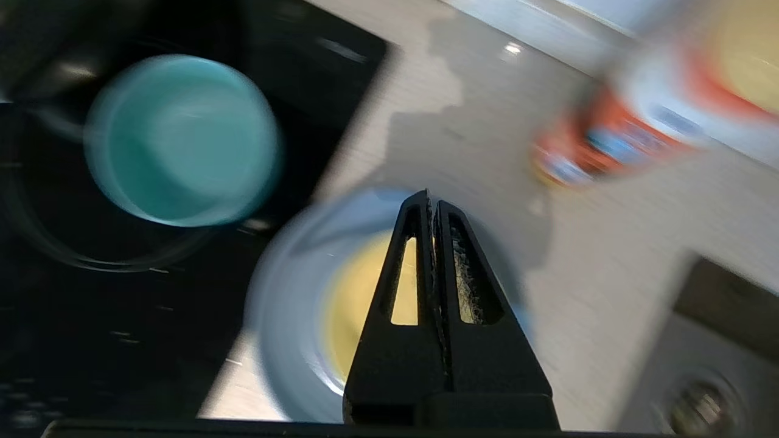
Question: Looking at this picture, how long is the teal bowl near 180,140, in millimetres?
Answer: Roughly 158 millimetres at its longest.

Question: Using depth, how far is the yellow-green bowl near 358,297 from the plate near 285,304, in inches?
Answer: Roughly 2.2 inches in a straight line.

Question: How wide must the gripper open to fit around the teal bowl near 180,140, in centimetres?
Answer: Looks like 11.2 centimetres.

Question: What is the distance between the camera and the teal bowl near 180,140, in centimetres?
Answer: I'd say 28.9 centimetres.

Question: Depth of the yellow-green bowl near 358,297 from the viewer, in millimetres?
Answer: Around 289 millimetres.

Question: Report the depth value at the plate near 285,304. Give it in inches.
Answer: I'd say 11.5 inches.

